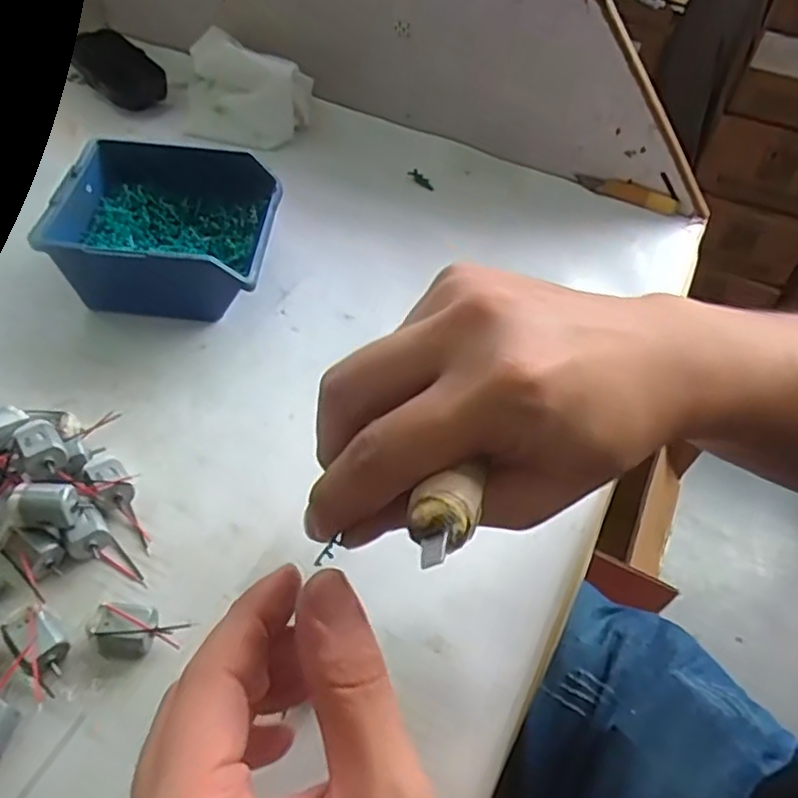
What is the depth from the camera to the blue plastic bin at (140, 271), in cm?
42.6
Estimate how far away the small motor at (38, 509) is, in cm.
31.1
